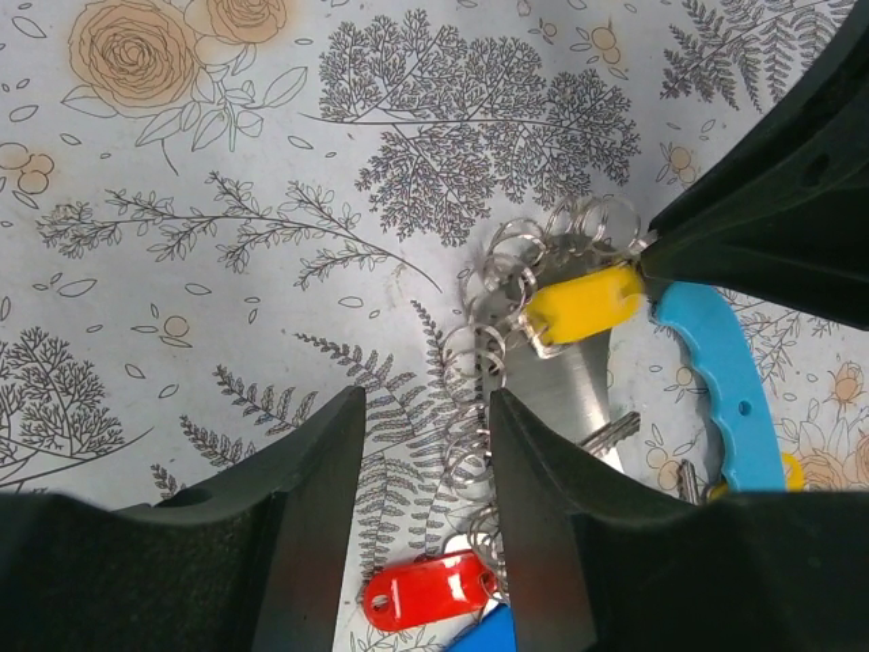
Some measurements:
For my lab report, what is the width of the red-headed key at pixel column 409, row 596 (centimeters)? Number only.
2.0
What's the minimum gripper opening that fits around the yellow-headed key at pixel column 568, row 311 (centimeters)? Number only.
2.1
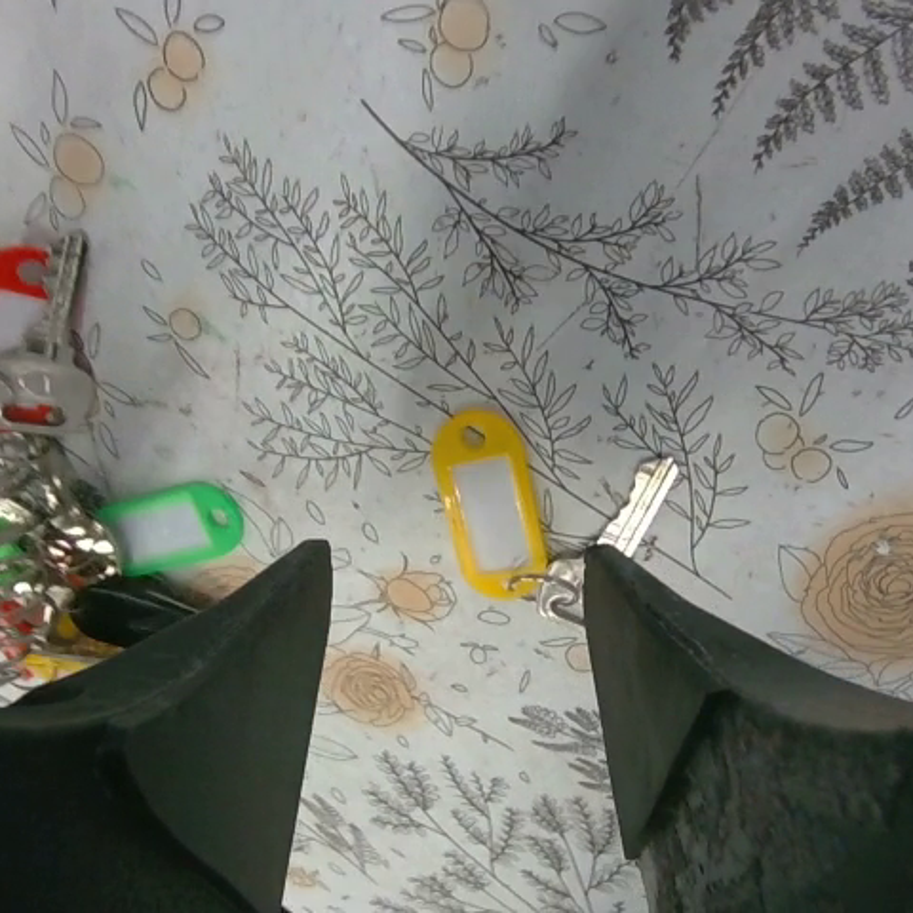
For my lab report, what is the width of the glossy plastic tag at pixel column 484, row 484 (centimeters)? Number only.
2.3
